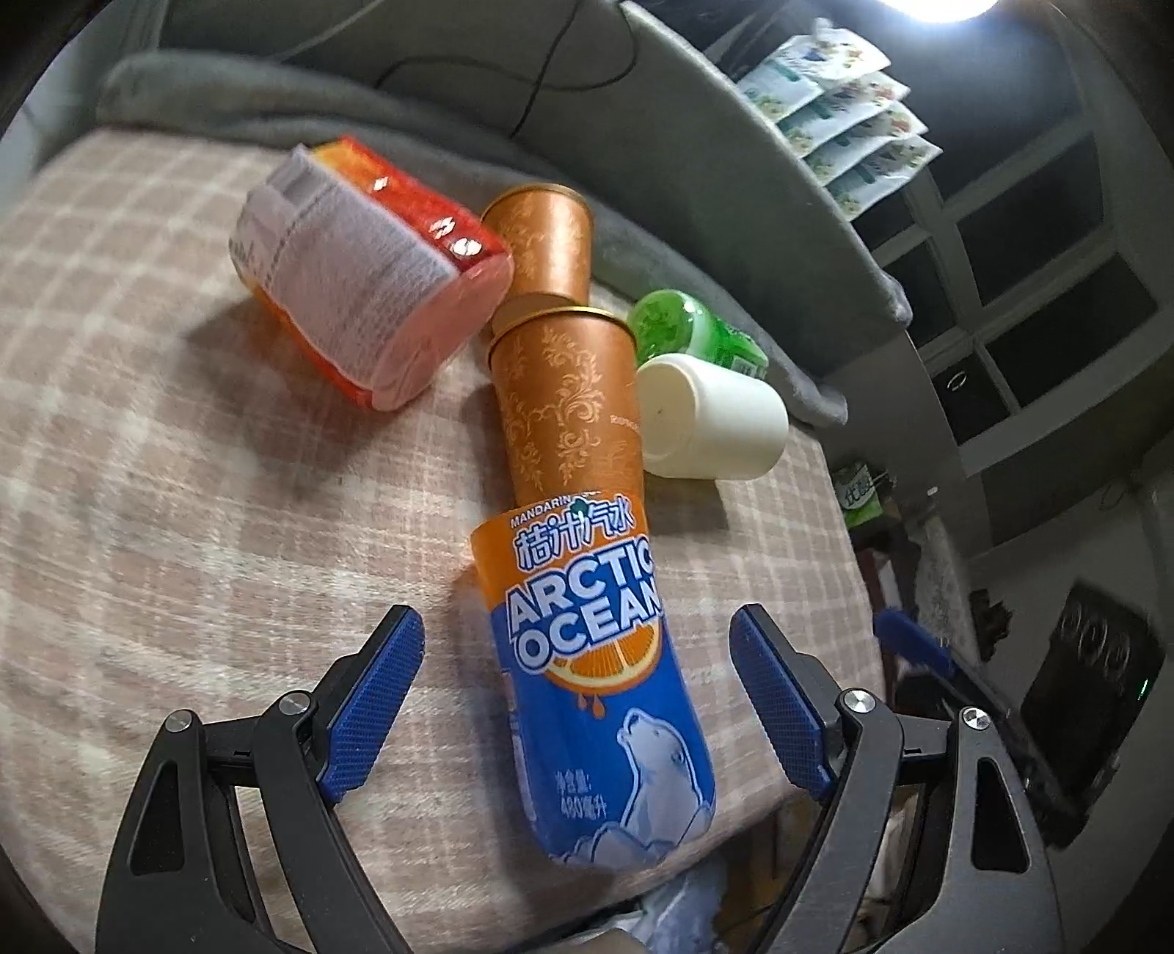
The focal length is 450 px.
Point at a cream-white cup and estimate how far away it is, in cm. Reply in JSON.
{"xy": [711, 422], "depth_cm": 22.5}
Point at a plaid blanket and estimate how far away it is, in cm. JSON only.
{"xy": [210, 528], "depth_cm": 11.2}
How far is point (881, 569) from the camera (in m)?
0.752
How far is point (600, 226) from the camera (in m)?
0.301
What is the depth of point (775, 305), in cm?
41.9
